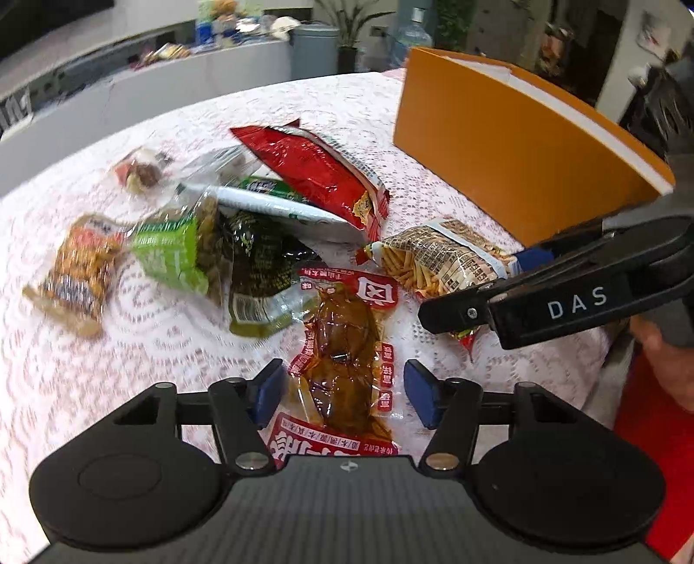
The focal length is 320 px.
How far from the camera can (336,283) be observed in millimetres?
205

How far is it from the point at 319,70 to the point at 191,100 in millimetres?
655

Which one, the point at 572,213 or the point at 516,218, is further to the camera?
the point at 516,218

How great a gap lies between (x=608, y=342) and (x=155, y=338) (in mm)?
350

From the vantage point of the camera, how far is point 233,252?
18.5 centimetres

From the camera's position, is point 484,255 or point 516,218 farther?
point 516,218

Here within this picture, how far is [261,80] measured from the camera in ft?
4.631

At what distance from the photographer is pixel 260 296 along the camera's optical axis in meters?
0.186

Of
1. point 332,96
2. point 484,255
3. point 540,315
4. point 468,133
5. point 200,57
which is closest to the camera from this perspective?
point 540,315

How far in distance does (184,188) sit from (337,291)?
0.410ft

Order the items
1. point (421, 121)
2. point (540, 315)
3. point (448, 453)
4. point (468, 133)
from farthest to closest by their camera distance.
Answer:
point (421, 121)
point (468, 133)
point (540, 315)
point (448, 453)

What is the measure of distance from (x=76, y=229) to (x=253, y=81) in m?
1.585

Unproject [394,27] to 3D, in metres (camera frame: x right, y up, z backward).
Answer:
(0.340, 1.969, -1.831)

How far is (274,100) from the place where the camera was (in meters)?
0.423

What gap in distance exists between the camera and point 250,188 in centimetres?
20.7

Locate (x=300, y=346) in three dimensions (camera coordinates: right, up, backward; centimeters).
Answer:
(-2.7, -3.1, -18.1)

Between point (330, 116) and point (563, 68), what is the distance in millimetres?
5125

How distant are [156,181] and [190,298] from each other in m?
0.144

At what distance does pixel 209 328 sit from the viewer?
193 mm

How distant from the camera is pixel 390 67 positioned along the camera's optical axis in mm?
2015

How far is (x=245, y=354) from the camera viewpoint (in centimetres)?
18.5

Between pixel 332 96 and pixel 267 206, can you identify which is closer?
pixel 267 206

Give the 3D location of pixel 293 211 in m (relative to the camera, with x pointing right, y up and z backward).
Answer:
(-0.033, 0.047, -0.191)
